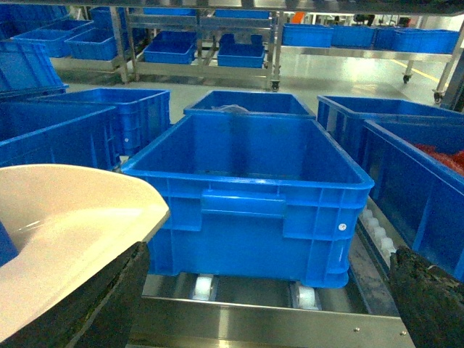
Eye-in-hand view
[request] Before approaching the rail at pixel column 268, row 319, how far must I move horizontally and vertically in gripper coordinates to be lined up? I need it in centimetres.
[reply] Move 2.7 cm to the right and 25.9 cm down.
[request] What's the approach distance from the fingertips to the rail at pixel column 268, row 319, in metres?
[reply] That'd be 0.147 m.
